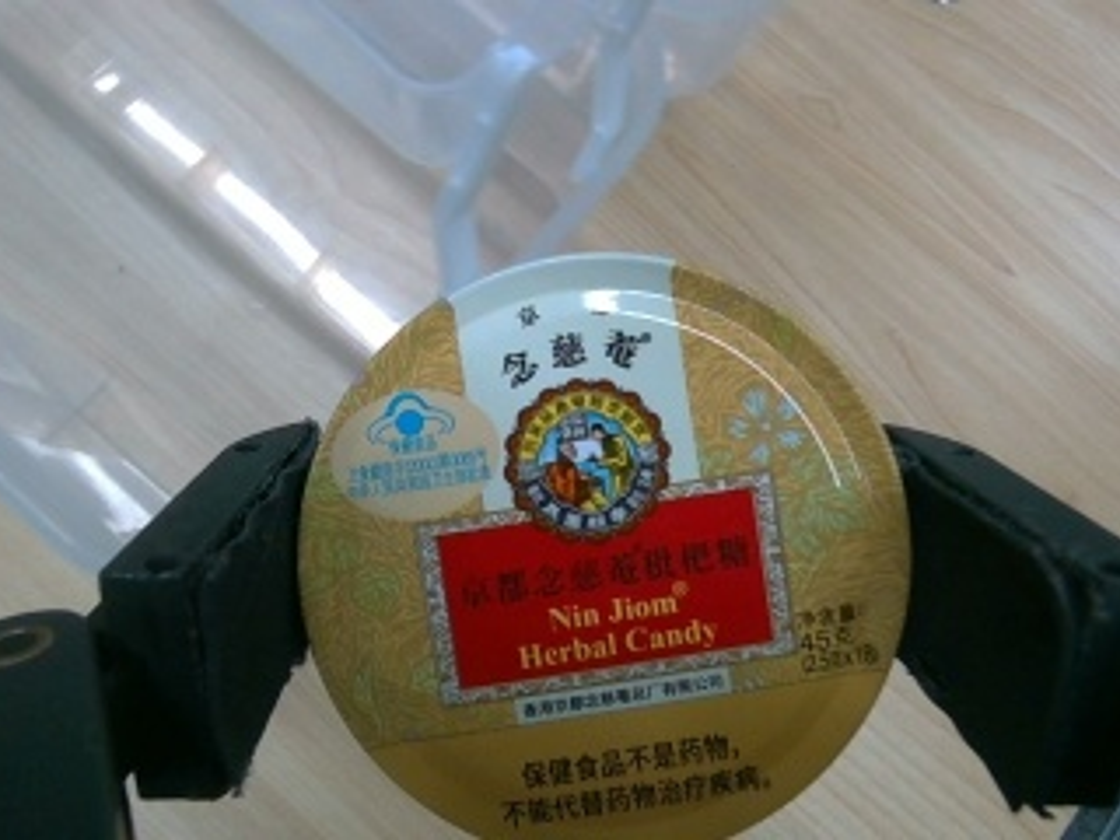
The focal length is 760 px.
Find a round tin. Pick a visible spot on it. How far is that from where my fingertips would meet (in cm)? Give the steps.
Where the fingertips would meet: pixel (584, 463), depth ≈ 11.2 cm
Round tin: pixel (603, 561), depth ≈ 7.7 cm
Forward = object depth - fingertip depth = 7.7 - 11.2 = -3.5 cm
Right of the fingertips ≈ -0.1 cm
Down from the fingertips ≈ 0.8 cm
Straight-line distance = sqrt(forward^2 + right^2 + down^2) = sqrt((-3.5)^2 + (-0.1)^2 + 0.8^2) = 3.6 cm
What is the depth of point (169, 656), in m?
0.06
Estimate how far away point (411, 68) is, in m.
0.29
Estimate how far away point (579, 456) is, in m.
0.08
